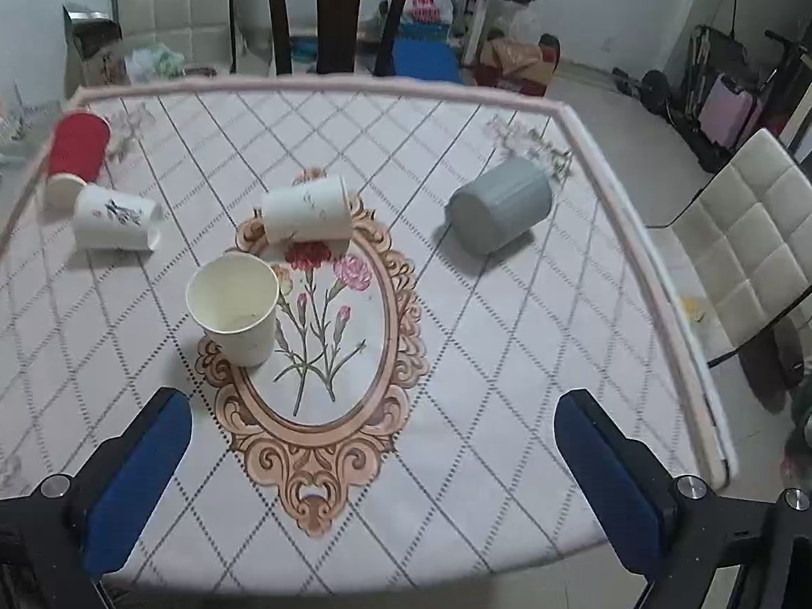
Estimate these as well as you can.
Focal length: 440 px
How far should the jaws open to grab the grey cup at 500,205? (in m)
About 0.076 m, judging by the image.
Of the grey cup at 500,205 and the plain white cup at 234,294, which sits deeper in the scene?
The grey cup is deeper.
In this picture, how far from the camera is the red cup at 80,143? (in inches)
Around 17.9 in.
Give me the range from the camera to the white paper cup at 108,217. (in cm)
Maybe 39.9 cm.
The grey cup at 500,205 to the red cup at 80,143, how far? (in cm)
I'd say 51.5 cm.
